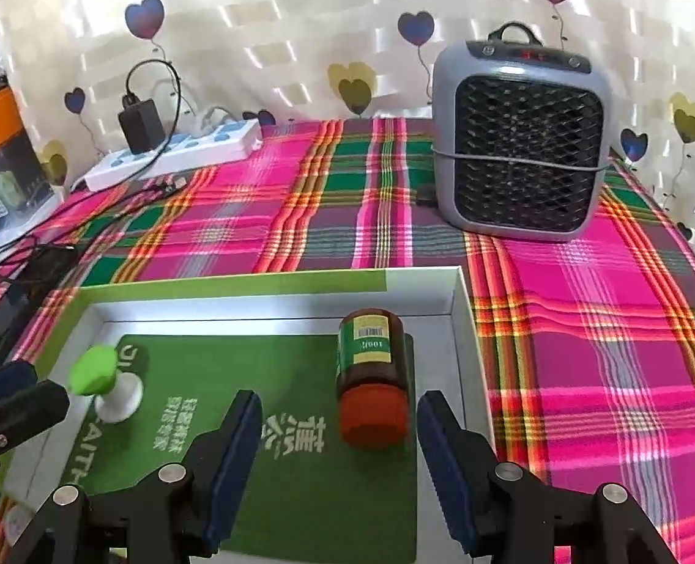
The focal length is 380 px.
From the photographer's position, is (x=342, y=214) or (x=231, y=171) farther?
(x=231, y=171)

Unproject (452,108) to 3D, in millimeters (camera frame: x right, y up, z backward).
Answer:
(61, 101, -196)

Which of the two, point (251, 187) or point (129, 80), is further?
point (129, 80)

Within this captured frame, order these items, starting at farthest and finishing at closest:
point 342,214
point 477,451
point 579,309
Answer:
point 342,214 > point 579,309 > point 477,451

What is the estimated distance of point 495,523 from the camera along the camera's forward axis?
0.06 meters

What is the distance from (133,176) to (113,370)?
0.35m

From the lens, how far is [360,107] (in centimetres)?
44.8

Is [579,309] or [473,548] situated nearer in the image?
[473,548]

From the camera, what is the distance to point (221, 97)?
0.45 m

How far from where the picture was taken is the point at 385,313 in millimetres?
167

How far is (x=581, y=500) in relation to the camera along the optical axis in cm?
6.3

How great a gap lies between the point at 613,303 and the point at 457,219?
119 millimetres

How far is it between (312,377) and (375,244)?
0.360ft

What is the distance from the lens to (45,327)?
0.768ft

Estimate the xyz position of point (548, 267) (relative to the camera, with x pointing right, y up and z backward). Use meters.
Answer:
(0.131, 0.011, -0.221)

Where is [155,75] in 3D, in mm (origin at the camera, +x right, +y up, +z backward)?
(-267, 297, -423)

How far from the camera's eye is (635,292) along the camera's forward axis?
0.647 feet

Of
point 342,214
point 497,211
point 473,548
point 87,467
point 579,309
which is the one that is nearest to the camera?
point 473,548

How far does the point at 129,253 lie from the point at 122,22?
14.29 inches

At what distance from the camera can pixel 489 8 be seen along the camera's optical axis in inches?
12.95

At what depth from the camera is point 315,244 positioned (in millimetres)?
262

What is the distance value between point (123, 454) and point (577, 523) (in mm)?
194

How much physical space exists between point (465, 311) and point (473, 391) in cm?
3.6
